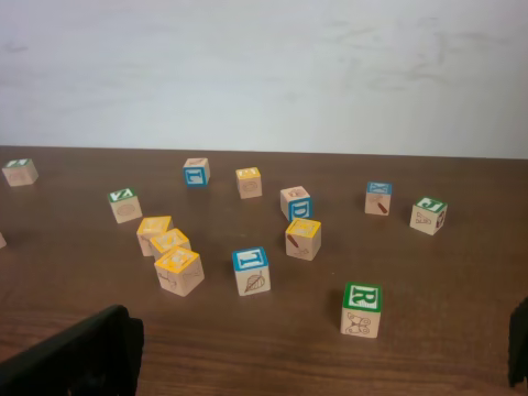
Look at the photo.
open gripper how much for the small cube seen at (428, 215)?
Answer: 3.6 cm
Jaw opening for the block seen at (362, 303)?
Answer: 2.9 cm
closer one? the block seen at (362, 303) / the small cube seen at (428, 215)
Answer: the block
